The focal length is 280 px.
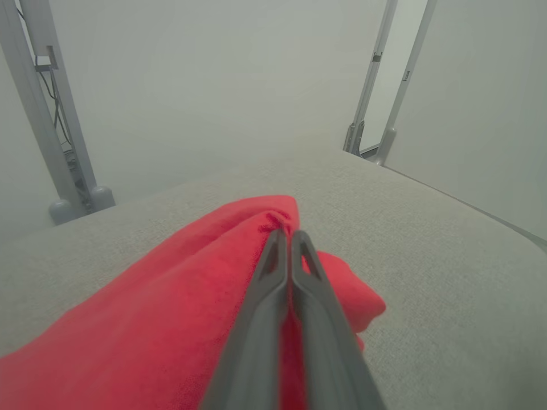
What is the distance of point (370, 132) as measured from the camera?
4.082ft

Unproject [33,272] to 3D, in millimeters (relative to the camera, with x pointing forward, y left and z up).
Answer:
(265, 223, -63)

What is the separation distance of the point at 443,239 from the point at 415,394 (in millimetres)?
241

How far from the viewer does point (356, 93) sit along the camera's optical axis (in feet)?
3.641

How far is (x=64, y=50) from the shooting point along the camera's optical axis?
46.5 cm

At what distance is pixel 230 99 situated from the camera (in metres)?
0.728

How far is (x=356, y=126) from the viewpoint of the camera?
1.185 m

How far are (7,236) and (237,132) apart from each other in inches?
21.13

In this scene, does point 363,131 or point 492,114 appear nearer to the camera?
point 492,114

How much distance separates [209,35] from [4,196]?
490 millimetres

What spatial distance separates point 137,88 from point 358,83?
830 mm

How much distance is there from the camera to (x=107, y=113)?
1.813 ft

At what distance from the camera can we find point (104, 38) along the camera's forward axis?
494mm

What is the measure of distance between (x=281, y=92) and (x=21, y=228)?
0.687 metres

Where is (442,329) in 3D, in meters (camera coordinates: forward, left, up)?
(0.256, -0.165, -0.123)

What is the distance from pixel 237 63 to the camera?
69.3 centimetres

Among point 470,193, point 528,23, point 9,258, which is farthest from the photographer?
point 470,193

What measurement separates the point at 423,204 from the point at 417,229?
85 millimetres

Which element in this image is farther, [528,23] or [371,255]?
[528,23]

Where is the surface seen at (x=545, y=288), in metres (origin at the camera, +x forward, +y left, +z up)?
(0.320, -0.348, -0.106)

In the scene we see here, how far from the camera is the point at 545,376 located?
22.6cm

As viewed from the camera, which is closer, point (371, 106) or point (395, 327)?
point (395, 327)

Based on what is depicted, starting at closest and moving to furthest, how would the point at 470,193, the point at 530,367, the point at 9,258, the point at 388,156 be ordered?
the point at 530,367 → the point at 9,258 → the point at 470,193 → the point at 388,156
